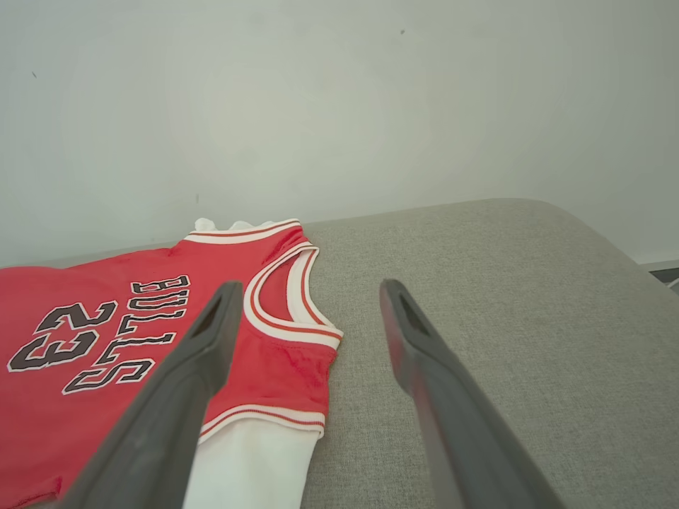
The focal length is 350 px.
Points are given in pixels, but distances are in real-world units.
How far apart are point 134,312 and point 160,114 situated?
0.361 meters

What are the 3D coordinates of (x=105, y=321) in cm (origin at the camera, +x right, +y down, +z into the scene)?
(-22.2, 6.3, 31.5)

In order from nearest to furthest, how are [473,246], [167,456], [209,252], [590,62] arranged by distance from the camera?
1. [167,456]
2. [473,246]
3. [209,252]
4. [590,62]

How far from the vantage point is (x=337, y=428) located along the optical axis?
216 millimetres

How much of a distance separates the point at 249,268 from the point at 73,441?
199 millimetres

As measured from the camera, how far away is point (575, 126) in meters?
0.565

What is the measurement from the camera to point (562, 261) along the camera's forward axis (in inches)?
13.26

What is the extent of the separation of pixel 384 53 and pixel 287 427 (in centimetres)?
50.3

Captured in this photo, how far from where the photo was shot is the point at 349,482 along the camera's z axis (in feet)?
0.633

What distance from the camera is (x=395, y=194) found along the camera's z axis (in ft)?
2.021

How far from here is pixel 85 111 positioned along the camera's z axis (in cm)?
52.2

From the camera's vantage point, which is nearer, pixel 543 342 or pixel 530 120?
pixel 543 342

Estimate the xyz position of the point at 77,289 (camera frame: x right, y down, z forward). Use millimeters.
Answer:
(-292, 39, 368)

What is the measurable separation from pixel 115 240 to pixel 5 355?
399 millimetres

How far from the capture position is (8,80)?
491 mm

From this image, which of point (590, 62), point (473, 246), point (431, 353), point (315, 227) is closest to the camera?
point (431, 353)

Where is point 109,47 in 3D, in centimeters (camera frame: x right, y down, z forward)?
(-33.7, -30.4, 47.9)

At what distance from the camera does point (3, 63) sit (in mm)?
479

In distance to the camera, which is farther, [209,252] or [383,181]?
[383,181]

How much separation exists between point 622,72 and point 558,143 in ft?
0.423

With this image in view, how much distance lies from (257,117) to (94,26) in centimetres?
25.8

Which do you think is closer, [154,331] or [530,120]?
[154,331]

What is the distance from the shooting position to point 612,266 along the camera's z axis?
32.9cm
